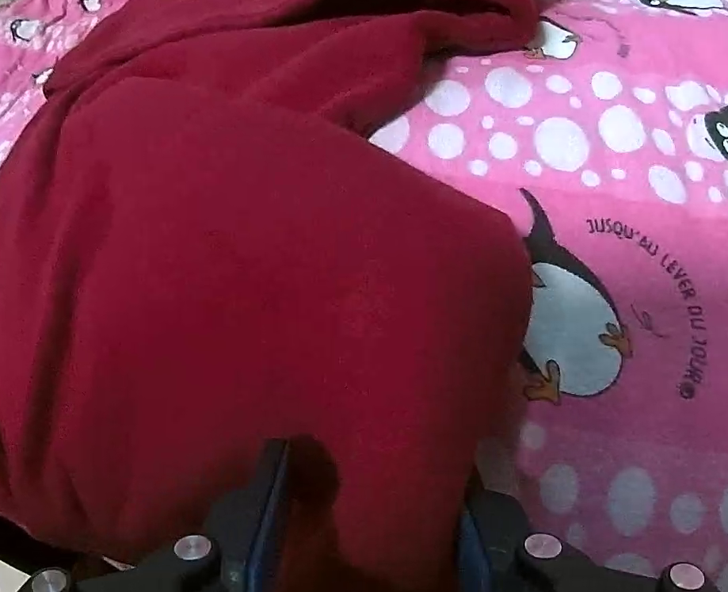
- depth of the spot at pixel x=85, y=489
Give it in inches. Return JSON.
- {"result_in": 5.7}
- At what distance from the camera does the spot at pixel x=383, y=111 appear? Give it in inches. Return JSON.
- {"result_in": 6.4}
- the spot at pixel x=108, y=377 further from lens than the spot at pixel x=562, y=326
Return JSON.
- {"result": true}
